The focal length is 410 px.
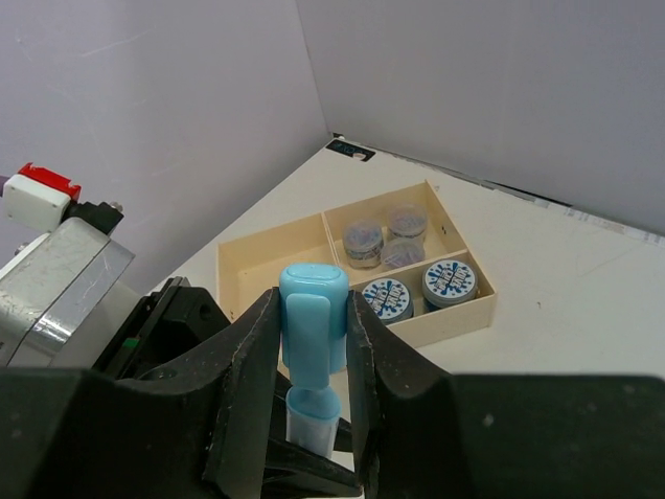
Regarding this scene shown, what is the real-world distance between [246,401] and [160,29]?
0.635m

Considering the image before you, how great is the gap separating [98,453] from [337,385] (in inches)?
19.03

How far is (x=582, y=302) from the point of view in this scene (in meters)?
0.513

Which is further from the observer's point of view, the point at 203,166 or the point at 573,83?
the point at 203,166

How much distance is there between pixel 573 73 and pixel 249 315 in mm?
564

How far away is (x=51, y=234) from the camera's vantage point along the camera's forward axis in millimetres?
125

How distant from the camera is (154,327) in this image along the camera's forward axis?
168mm

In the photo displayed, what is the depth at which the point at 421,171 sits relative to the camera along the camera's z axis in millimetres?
745

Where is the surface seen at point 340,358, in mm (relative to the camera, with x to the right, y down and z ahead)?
(3, 39, 146)

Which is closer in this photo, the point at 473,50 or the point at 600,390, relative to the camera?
the point at 600,390

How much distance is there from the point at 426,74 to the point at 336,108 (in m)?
0.234

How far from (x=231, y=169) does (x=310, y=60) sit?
0.263m

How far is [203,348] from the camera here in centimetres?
9.2

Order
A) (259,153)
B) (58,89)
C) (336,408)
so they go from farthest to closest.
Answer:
(259,153), (58,89), (336,408)

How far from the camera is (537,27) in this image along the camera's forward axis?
50.3cm

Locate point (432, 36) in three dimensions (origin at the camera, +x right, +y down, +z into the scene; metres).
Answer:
(0.147, -0.313, 0.602)

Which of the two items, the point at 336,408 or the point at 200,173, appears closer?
the point at 336,408

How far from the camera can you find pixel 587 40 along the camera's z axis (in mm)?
478

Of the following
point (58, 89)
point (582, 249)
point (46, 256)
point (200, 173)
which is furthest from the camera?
point (200, 173)

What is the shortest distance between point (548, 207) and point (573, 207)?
0.044m

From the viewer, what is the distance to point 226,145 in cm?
73.1

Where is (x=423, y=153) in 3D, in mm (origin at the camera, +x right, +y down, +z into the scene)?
(171, -180, 768)

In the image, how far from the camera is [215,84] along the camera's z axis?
2.200 ft
